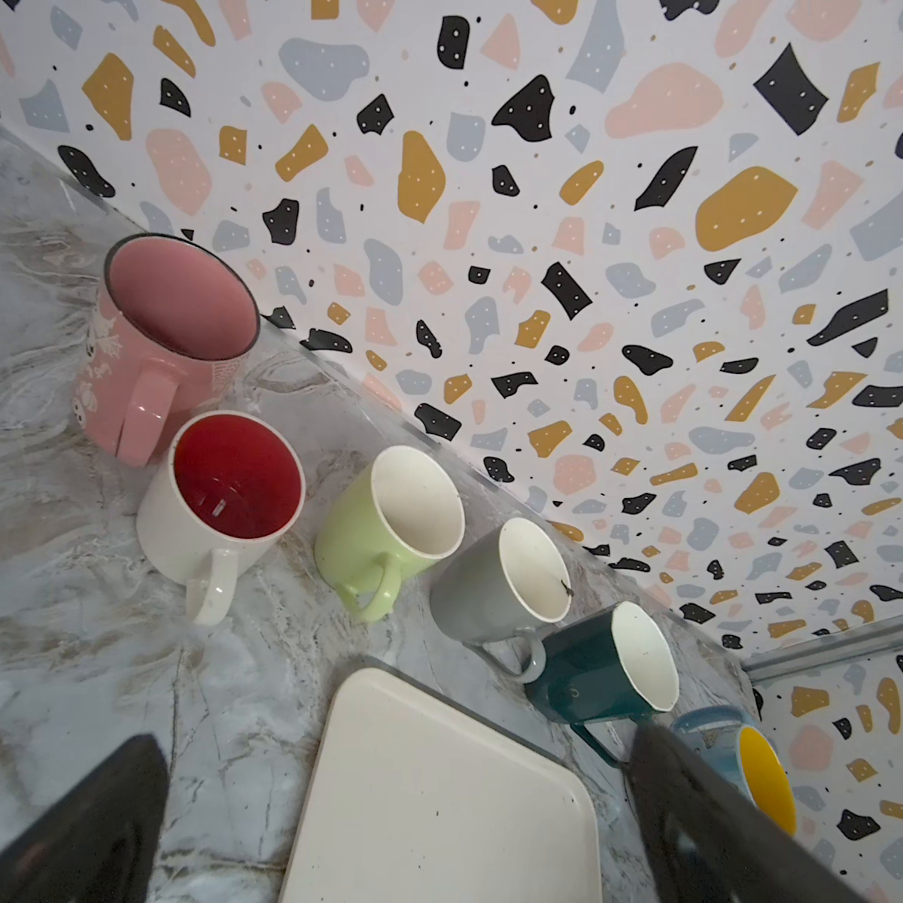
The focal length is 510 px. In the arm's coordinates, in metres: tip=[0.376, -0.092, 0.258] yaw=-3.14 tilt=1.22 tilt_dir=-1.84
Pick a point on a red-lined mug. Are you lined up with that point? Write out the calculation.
Red-lined mug: pixel (235, 476)
Spot straight below the gripper: (110, 843)
Error right in the image ≈ 0.011 m
Error up in the image ≈ 0.201 m
Image right, in the arm's axes = (cos(yaw), sin(yaw)) = (cos(-3.14), sin(-3.14)) = (-1.000, -0.002)
Image up, in the arm's axes = (-sin(yaw), cos(yaw)) = (0.002, -1.000)
Move = error right · image right + error up · image up = 0.011 · (-1.000, -0.002) + 0.201 · (0.002, -1.000) = (-0.011, -0.201) m
Target = tip + move = (0.376, -0.092) + (-0.011, -0.201) = (0.365, -0.293) m
Distance to move = √((-0.011)² + (-0.201)²) = 0.201 m
Lined up (within 0.02 m)? 0.201 ≥ 0.02, so no
